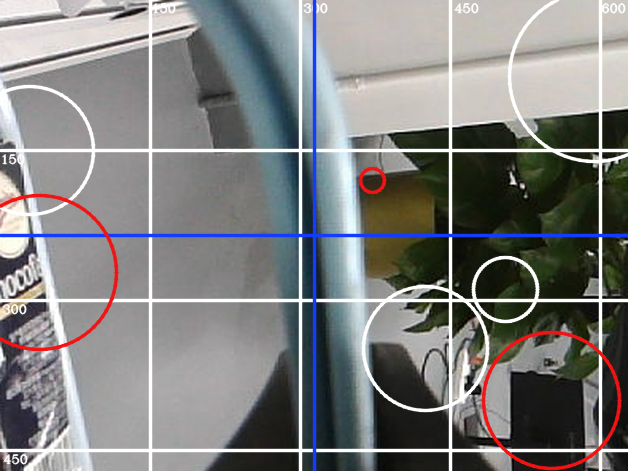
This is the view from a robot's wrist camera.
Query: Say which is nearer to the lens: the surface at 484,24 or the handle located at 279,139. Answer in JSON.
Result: {"value": "handle located at 279,139"}
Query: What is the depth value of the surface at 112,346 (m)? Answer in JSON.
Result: {"value_m": 1.38}
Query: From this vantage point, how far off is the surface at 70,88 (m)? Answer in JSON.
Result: {"value_m": 1.30}
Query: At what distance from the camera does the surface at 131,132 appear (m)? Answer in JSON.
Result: {"value_m": 1.42}
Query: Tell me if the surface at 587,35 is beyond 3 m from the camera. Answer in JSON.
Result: {"value": false}
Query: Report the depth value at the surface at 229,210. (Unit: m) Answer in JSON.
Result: {"value_m": 1.68}
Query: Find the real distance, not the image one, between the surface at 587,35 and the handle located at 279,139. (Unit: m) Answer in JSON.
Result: {"value_m": 1.24}
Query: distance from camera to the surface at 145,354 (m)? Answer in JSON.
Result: {"value_m": 1.46}
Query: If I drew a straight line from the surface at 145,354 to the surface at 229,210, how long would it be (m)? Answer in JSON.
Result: {"value_m": 0.37}
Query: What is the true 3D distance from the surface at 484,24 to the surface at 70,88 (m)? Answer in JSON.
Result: {"value_m": 0.68}
